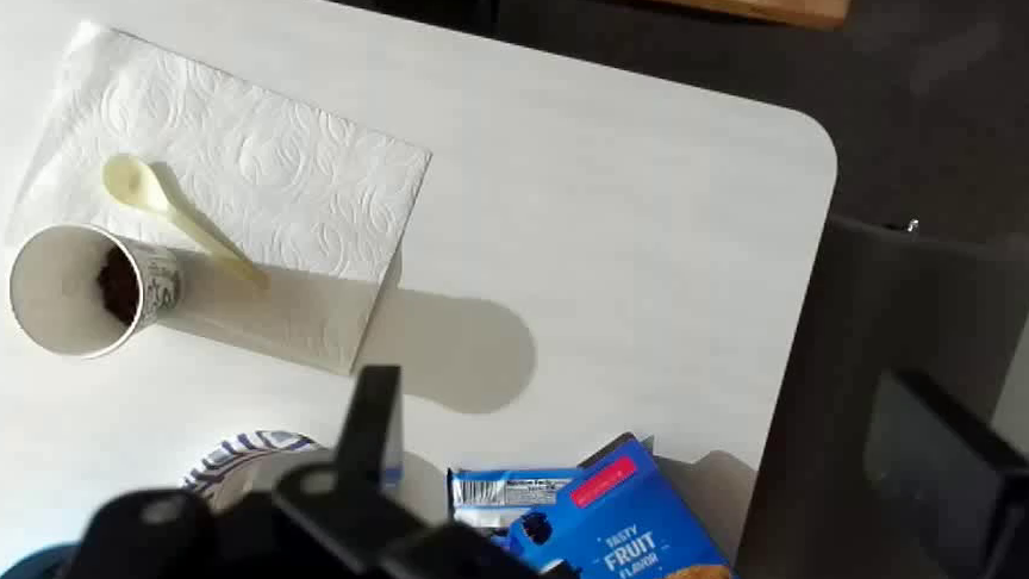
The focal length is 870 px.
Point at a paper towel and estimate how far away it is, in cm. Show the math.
Pixel: (270, 165)
Edges: (40, 137), (387, 270)
Apparent size = sqrt((387 - 40)^2 + (270 - 137)^2) = 372 px
True size ≈ 28.3 cm
Distance = focal length * true size / apparent size = 870 * 28.3 / 372 = 66.2 cm
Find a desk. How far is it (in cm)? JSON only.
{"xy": [594, 179], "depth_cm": 65.2}
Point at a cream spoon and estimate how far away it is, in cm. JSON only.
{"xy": [135, 182], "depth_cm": 66.1}
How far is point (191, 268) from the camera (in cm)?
66.7
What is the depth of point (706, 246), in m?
0.65
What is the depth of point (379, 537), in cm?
10.1
